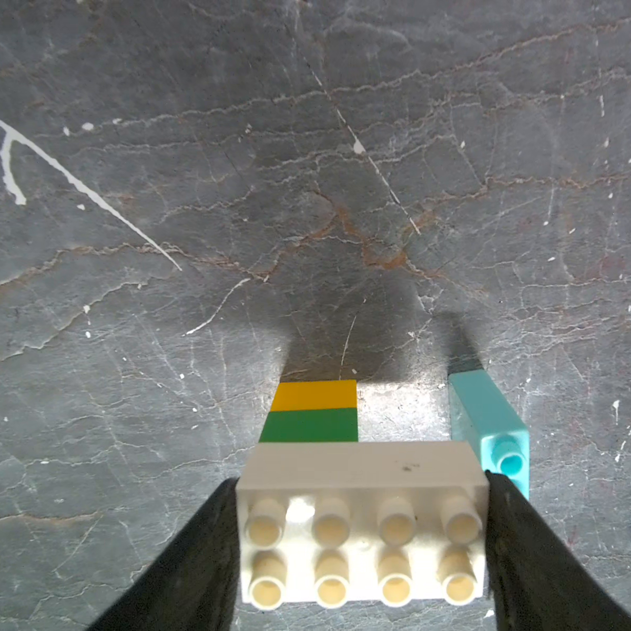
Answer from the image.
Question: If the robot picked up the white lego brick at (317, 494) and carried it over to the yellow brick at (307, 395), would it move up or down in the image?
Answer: up

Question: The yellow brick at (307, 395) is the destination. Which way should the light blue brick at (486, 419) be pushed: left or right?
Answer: left

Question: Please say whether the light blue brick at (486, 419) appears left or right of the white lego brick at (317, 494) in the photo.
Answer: right

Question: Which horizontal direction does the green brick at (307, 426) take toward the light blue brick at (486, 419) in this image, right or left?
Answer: right

